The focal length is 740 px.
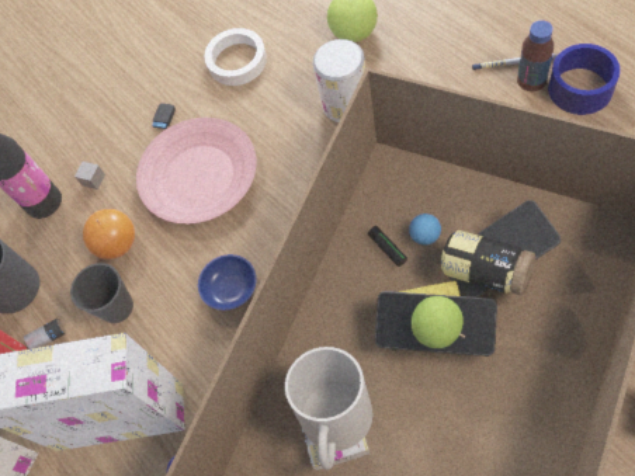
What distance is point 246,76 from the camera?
3.890ft

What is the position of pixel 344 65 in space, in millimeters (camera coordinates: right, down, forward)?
(38, -243, 1047)

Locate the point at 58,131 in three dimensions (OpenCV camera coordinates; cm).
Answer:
(-42.4, -17.4, 120.8)

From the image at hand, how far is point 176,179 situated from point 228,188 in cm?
8.6

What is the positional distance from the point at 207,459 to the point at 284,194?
40.9 cm

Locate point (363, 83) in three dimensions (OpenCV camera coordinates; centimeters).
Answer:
(5.9, -19.9, 95.8)

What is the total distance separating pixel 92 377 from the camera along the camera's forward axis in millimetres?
783

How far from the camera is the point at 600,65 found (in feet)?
3.589

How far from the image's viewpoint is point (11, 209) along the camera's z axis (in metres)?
1.152

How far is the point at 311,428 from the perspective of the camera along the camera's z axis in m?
0.831

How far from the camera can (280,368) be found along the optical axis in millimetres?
975

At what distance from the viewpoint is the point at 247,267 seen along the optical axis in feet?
3.392

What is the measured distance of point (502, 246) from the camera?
0.918 meters

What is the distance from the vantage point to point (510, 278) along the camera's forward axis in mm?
904
